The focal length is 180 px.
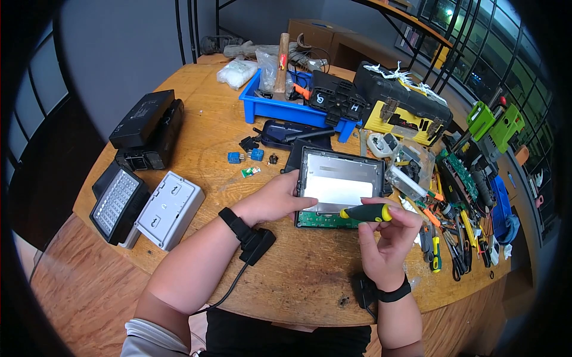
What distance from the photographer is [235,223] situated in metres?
0.258

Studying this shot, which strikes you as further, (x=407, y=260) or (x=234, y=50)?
(x=234, y=50)

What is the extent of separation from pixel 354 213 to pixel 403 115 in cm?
39.7

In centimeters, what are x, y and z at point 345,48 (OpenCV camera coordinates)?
(60.8, -125.9, 146.8)

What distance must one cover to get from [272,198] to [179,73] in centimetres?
71.6

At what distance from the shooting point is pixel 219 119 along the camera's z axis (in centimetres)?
47.0

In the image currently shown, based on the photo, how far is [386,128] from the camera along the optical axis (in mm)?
500

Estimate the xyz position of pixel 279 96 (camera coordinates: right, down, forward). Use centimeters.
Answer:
(-1.5, -19.1, 43.1)

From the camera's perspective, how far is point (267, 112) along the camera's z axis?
1.490 feet

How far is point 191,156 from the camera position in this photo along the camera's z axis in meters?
0.394

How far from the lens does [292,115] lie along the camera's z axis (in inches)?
17.59

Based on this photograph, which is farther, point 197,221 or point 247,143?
point 247,143

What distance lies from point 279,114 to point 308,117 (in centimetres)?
7.5

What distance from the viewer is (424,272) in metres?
0.290

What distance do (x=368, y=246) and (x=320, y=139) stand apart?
11.89 inches

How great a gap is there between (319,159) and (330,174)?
3.5 centimetres

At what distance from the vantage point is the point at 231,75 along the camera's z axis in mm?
552

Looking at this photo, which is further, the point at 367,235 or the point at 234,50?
the point at 234,50

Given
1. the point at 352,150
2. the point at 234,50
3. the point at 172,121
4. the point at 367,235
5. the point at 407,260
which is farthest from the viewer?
the point at 234,50

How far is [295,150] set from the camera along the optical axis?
0.403m

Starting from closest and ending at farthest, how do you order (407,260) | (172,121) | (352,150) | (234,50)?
(407,260), (172,121), (352,150), (234,50)

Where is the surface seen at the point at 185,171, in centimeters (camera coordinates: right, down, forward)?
(-22.6, -0.2, 37.1)

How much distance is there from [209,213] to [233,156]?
0.132 meters
